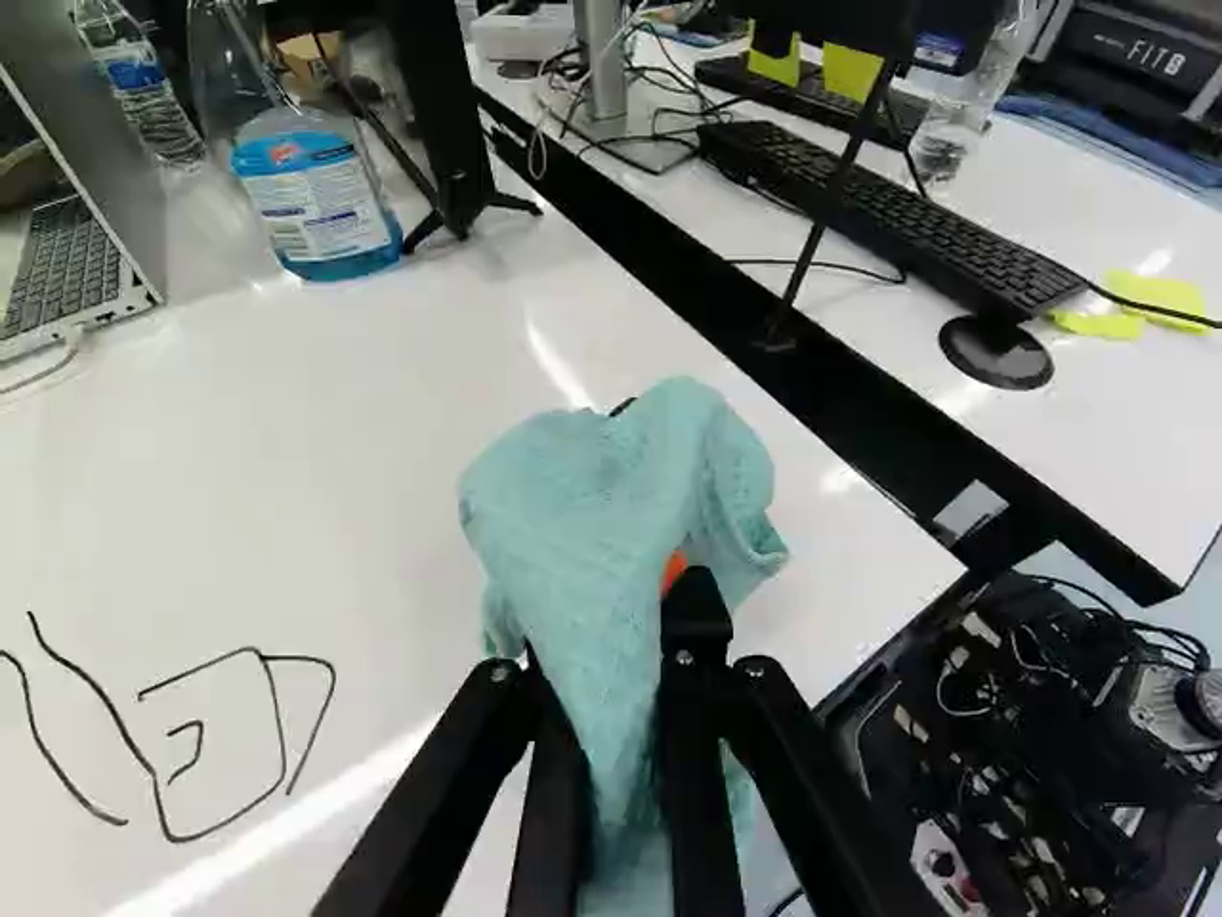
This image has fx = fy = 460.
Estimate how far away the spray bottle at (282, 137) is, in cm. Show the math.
Physical span ≈ 8.7 cm
Endpoints: (229, 169), (324, 112)
Apparent span = √((324 − 229)² + (169 − 112)²) = 111 px
Distance from the camera = focal length × physical span / apparent span = 460 × 8.7 / 111 = 36.1 cm
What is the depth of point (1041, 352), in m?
0.374
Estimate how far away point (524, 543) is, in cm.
13.2
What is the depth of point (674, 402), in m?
0.171
